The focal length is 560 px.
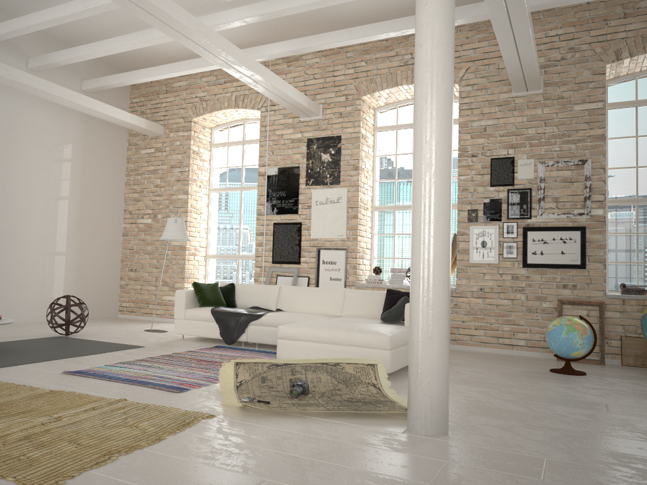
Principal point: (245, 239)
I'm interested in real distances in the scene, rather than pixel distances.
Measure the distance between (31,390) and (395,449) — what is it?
259 cm

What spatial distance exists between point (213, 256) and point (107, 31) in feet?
14.2

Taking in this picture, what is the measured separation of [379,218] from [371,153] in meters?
1.05

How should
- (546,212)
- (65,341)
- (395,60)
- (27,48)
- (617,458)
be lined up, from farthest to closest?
(27,48) → (395,60) → (546,212) → (65,341) → (617,458)

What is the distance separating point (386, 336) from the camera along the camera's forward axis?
5.06 meters

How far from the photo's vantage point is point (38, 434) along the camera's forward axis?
119 inches

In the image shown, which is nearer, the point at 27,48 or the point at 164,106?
the point at 27,48

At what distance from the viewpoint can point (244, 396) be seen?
420 centimetres

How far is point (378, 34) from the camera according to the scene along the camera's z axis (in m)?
7.33

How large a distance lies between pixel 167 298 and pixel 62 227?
2233 millimetres

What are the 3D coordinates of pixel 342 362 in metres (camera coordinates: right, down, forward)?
(0.80, 1.01, 4.66)

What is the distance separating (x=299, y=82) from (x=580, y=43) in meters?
3.97

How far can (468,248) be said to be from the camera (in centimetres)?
777

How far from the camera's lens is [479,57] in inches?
310

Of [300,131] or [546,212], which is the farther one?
[300,131]

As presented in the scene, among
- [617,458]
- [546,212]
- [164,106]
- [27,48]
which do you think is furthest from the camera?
[164,106]

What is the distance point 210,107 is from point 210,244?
101 inches

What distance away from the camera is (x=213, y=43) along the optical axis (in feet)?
20.9

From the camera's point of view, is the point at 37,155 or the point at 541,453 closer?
the point at 541,453

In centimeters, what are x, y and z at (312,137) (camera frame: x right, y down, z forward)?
(107, -164, 908)

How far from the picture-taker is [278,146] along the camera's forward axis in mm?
9389

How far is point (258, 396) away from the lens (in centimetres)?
420

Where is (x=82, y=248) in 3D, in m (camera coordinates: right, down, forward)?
(-2.93, 0.16, 10.11)
